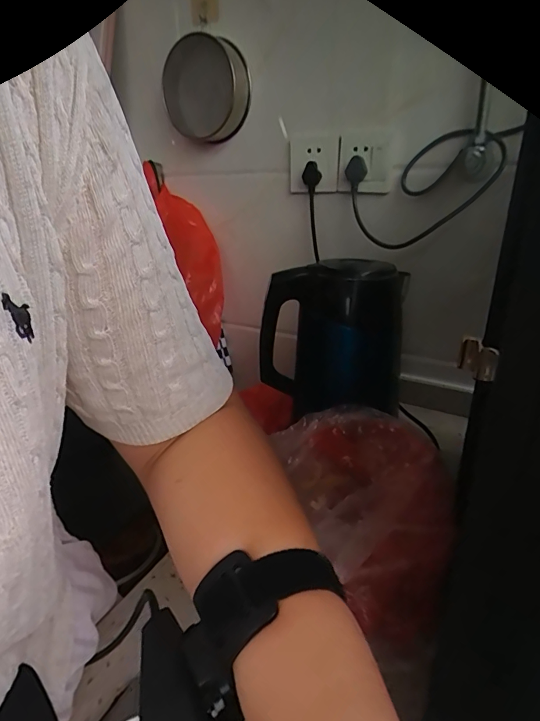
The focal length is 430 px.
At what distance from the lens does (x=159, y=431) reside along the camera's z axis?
0.247 meters

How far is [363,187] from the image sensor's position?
0.645m

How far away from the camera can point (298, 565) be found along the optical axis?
191 millimetres

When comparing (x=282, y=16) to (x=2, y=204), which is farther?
(x=282, y=16)

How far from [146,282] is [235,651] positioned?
0.550 ft

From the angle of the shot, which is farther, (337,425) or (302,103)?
(302,103)

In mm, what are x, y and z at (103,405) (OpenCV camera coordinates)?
(-91, 25, 234)

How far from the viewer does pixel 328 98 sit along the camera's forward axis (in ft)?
2.117

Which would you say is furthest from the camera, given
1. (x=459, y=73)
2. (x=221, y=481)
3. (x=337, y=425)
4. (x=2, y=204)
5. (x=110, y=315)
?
(x=459, y=73)

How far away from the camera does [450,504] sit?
36.8 centimetres

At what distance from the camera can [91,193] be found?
0.186 m

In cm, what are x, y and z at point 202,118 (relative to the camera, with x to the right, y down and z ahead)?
(-11.9, -42.4, 75.1)

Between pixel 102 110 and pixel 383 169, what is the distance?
0.525 m

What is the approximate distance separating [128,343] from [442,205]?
53.7 centimetres

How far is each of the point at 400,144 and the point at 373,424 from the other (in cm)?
50.3

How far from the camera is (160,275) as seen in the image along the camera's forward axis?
0.723 ft

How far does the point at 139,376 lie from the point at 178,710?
14.7 cm

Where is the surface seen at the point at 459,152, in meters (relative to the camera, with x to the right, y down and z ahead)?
(0.244, -0.267, 0.550)

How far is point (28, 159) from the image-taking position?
161mm

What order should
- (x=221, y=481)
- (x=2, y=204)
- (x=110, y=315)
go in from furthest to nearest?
(x=221, y=481)
(x=110, y=315)
(x=2, y=204)

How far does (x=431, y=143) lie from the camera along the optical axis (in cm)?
58.3

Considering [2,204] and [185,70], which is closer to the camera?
[2,204]

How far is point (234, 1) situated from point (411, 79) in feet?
0.999
